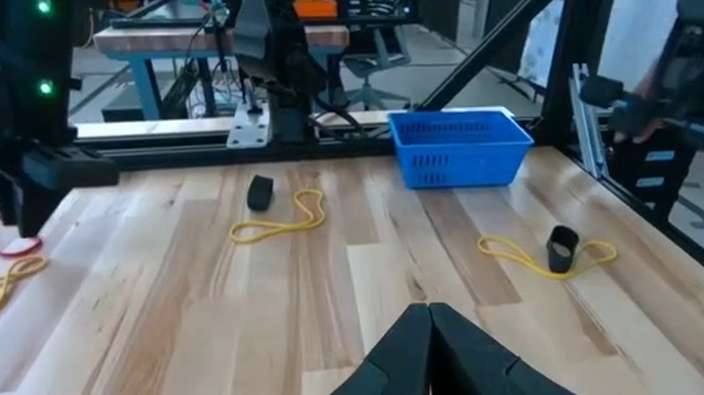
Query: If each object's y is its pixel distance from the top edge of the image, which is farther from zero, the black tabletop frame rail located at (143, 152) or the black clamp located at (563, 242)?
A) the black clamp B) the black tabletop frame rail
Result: A) the black clamp
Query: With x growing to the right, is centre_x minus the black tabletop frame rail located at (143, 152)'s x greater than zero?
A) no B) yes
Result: B) yes
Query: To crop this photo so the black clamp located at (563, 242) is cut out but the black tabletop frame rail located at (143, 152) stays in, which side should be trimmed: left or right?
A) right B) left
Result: A) right
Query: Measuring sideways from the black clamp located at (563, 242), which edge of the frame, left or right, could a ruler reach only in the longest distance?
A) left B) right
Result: A) left
